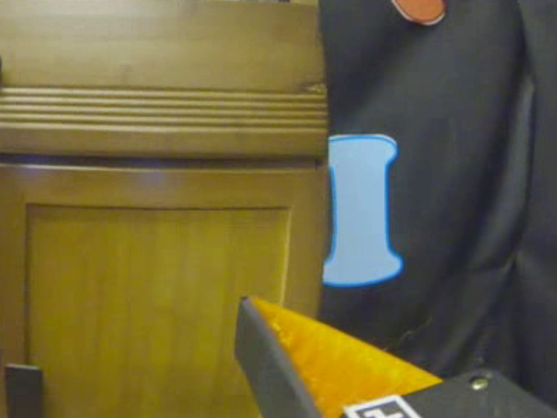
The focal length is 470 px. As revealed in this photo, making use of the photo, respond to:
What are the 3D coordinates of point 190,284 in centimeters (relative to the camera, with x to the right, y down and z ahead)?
(-6.4, 6.7, 34.7)

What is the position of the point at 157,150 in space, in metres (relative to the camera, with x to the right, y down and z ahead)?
(-0.089, -0.049, 0.327)

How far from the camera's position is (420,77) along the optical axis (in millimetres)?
889

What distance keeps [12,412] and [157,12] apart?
0.401 meters

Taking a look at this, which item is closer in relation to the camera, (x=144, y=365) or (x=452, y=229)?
(x=144, y=365)

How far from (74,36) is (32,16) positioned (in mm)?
42

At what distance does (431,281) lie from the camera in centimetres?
92.6

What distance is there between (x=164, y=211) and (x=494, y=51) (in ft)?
2.952

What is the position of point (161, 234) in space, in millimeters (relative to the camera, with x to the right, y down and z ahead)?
(-86, 22, 337)

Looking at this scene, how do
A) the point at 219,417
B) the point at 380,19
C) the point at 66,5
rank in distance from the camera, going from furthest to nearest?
the point at 380,19, the point at 219,417, the point at 66,5

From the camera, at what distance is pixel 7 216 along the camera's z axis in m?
0.296

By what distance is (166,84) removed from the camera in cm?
33.0

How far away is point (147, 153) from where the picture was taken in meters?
0.325

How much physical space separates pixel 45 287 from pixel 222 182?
16.3 cm

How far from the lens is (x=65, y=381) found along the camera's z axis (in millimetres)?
324

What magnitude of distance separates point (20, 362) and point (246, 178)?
0.244 metres

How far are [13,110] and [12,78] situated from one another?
3.0 cm

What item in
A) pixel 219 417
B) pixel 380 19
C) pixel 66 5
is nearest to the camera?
pixel 66 5

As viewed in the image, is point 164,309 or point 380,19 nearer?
point 164,309

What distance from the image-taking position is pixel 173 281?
343mm

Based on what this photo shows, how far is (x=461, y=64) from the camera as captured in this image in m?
0.902

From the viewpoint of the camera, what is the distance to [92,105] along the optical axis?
12.21 inches

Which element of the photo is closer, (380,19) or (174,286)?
(174,286)
